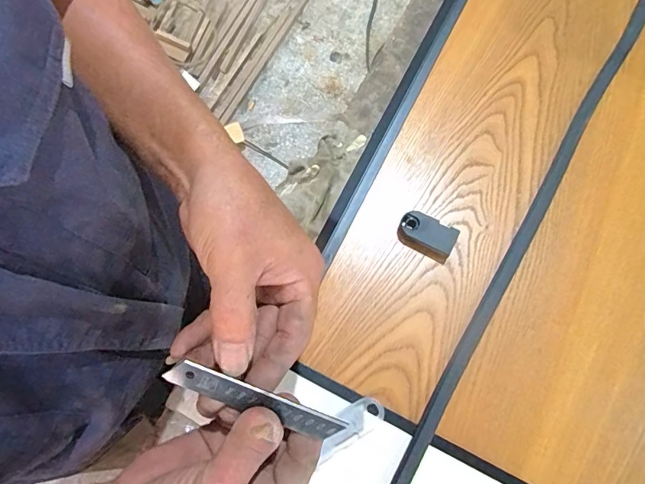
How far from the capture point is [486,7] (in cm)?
47.2

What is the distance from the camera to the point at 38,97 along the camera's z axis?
19.8 cm

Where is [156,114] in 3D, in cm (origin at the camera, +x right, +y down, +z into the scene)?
(-10.6, -8.1, 28.4)

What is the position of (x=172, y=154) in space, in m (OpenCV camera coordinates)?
(-0.095, -0.055, 0.283)

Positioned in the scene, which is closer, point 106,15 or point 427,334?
point 106,15

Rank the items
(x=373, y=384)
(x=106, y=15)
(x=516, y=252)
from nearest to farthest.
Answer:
(x=106, y=15) < (x=373, y=384) < (x=516, y=252)

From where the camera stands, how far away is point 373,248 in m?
0.399

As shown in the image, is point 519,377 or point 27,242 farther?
point 519,377

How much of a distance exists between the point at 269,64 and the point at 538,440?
148.4cm

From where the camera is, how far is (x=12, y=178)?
191 millimetres

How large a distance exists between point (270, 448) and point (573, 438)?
257mm

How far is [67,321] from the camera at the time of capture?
0.861 ft

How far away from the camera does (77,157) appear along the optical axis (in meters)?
0.225

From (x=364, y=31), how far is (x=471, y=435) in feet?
5.163

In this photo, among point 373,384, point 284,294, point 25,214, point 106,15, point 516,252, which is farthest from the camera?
point 516,252

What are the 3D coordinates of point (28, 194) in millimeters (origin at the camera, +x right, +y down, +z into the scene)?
(-139, -23, 211)

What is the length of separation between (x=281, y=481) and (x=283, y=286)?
0.366ft

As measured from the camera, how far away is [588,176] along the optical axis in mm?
415

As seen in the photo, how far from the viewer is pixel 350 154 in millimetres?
560

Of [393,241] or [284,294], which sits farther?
[393,241]

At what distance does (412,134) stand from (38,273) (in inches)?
12.83

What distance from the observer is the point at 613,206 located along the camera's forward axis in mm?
409

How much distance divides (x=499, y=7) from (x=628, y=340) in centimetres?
35.0
